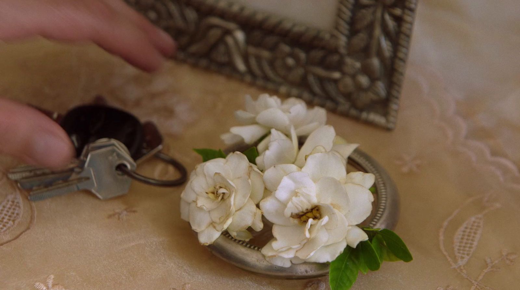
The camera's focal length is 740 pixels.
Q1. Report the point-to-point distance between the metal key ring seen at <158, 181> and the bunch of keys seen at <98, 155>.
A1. About 3.5 cm.

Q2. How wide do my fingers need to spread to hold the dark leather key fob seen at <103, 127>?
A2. About 3.3 cm.

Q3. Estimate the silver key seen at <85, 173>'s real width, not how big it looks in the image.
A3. About 2.9 cm.

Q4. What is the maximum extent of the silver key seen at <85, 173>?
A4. About 6.2 cm.

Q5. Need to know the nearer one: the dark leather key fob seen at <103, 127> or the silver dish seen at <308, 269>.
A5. The silver dish.

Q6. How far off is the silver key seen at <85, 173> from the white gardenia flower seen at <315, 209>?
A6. About 13.4 cm.

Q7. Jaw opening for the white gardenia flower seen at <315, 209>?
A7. About 5.6 cm.

